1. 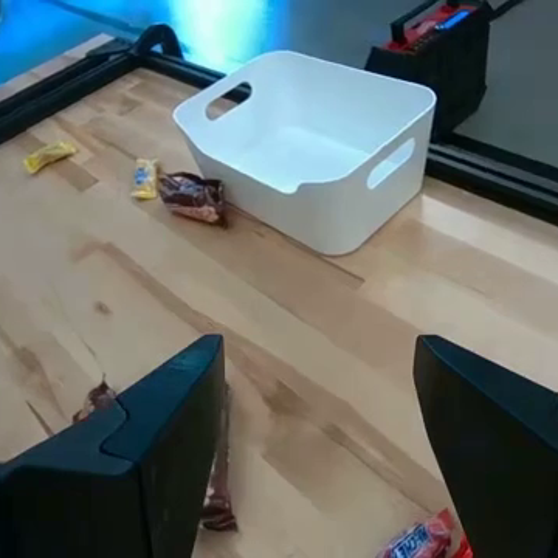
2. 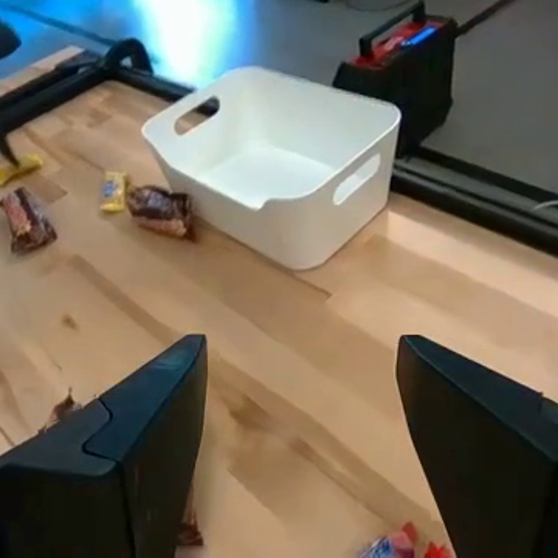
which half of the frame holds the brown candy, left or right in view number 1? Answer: left
